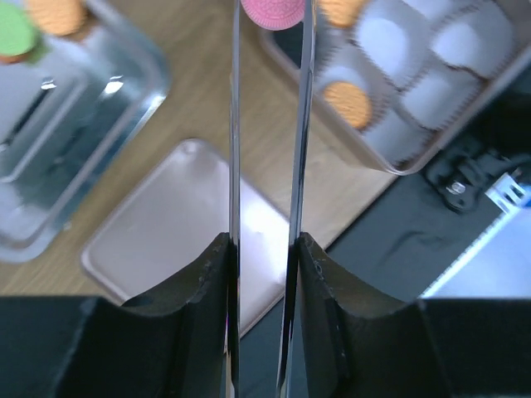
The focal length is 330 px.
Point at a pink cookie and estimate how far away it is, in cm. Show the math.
Location: (270, 14)
Endpoints: (248, 15), (303, 15)
Apparent size = 303 - 248 = 55 px
Actual size: about 3.2 cm
Distance = focal length * actual size / apparent size = 330 * 3.2 / 55 = 19.2 cm
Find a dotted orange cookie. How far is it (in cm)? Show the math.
Location: (351, 103)
Endpoints: (332, 83), (369, 120)
Apparent size = sqrt((369 - 332)^2 + (120 - 83)^2) = 52 px
Actual size: about 5.0 cm
Distance = focal length * actual size / apparent size = 330 * 5.0 / 52 = 31.7 cm
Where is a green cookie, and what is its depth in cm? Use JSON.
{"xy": [19, 35], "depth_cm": 28.2}
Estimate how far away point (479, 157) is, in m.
0.34
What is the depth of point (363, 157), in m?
0.32
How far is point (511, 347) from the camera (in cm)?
3.1
